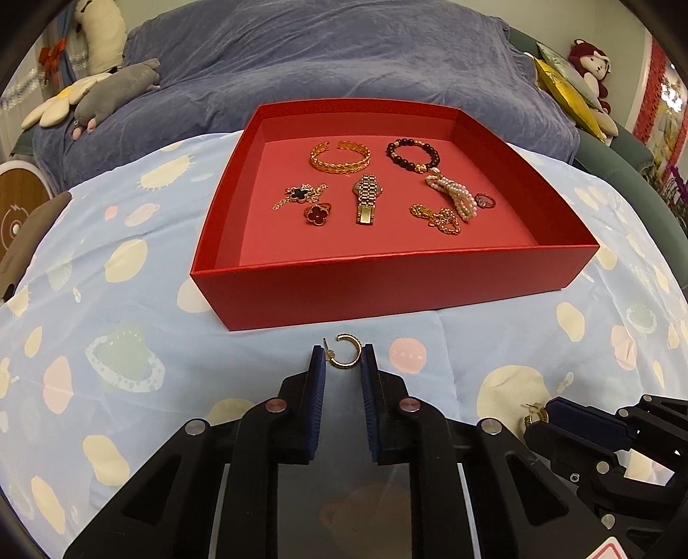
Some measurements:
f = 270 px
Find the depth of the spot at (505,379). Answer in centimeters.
12.1cm
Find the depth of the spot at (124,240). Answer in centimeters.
16.9cm
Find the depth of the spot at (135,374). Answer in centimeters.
10.9cm
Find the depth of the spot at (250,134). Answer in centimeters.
19.7cm
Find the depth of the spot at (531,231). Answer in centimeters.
18.8cm
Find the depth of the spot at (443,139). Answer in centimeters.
28.4cm
